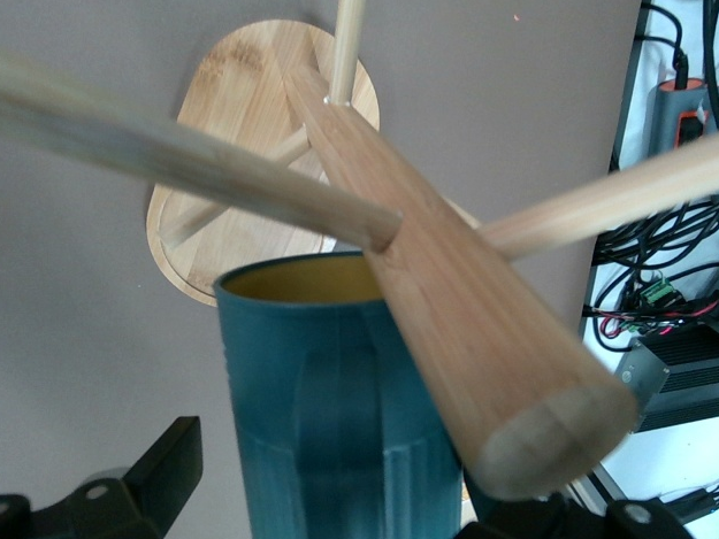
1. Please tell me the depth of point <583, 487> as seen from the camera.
19.8 inches
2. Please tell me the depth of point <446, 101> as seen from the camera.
12.9 inches
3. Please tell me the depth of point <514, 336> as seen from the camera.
2.4 inches
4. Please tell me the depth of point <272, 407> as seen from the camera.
4.2 inches
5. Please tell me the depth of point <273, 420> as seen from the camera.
4.2 inches
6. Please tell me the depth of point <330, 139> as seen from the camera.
6.2 inches
